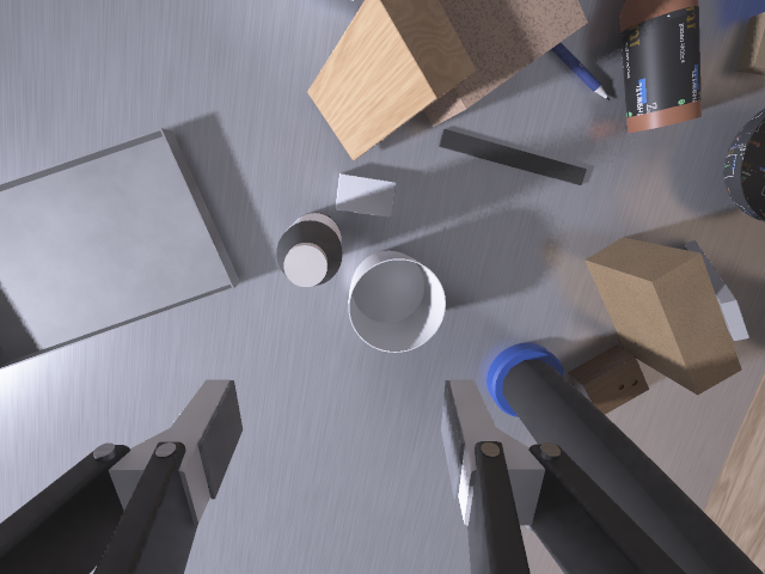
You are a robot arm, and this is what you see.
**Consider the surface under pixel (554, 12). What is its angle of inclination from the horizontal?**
Around 0°.

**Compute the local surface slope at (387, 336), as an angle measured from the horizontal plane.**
Around 86°.

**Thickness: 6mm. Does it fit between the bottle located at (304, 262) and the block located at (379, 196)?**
Yep.

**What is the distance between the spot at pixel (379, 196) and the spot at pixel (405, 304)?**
Around 122mm.

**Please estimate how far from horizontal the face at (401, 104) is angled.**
Around 66°.

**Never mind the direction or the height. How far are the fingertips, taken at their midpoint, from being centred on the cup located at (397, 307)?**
Around 69mm.

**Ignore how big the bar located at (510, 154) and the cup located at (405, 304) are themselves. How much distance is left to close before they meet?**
Around 115mm.

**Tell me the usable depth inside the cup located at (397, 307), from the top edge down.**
Around 69mm.

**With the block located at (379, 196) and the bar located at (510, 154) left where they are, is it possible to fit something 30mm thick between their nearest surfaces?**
Yep.

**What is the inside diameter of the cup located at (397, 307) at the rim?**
Around 89mm.

